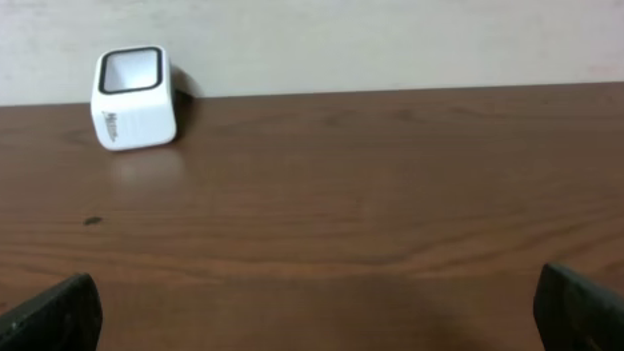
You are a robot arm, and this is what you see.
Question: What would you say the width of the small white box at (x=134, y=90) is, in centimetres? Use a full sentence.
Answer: A gripper closing on the small white box at (x=134, y=90) needs an opening of about 8.6 cm.

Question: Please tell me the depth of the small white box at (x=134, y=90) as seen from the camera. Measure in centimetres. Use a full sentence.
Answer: The depth of the small white box at (x=134, y=90) is 48.0 cm.

